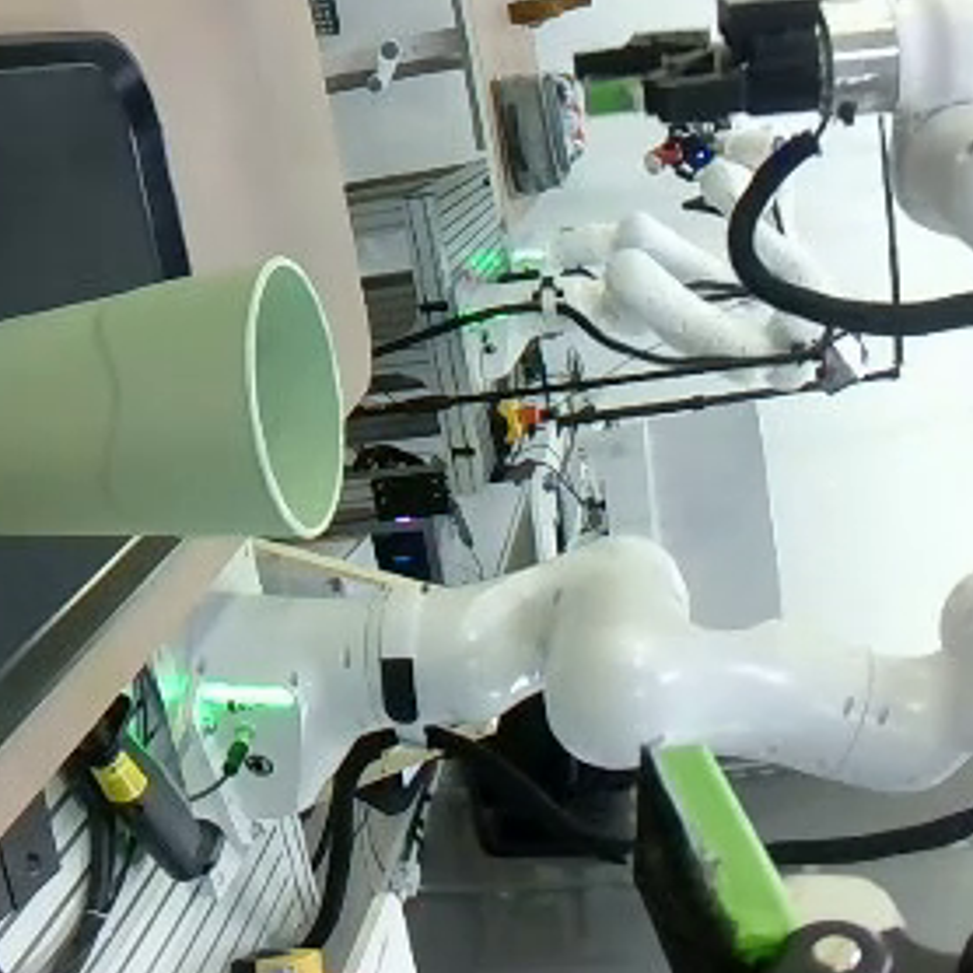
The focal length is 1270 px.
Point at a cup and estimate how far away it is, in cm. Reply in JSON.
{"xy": [155, 411], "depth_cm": 35.3}
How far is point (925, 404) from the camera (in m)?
3.36
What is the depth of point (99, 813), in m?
0.82
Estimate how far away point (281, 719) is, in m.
0.95
